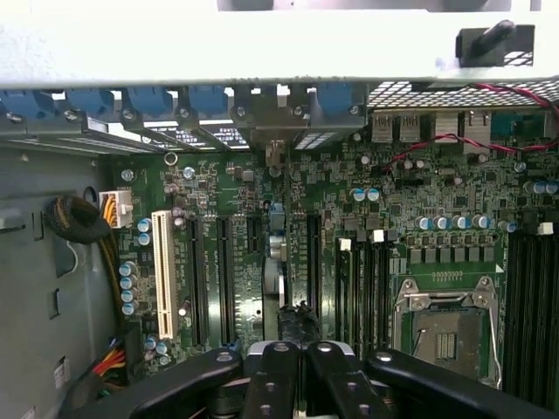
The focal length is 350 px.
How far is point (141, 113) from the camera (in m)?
0.123
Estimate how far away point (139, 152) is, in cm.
21.7
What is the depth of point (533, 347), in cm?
24.9
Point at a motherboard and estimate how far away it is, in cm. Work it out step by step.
Position in the image: (393, 249)
Endpoints: (118, 240), (551, 257)
Apparent size = √((551 − 118)² + (257 − 240)²) = 433 px
Actual size ≈ 30.5 cm
Distance from the camera = focal length × actual size / apparent size = 350 × 30.5 / 433 = 24.7 cm
